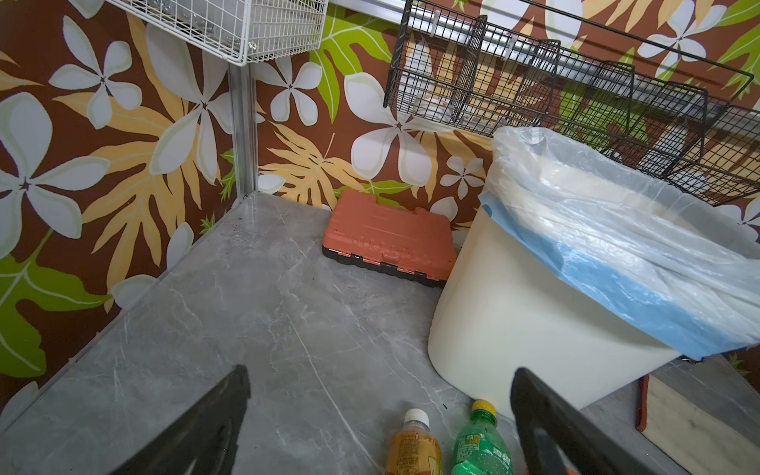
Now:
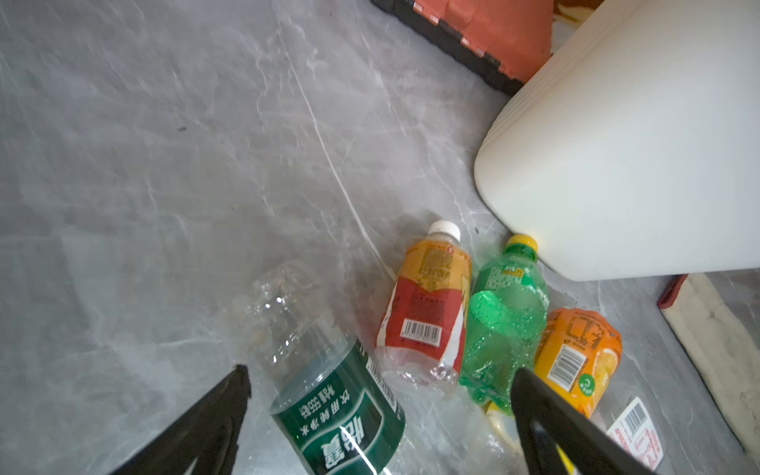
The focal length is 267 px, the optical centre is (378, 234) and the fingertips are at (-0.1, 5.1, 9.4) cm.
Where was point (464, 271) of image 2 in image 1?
[430, 452]
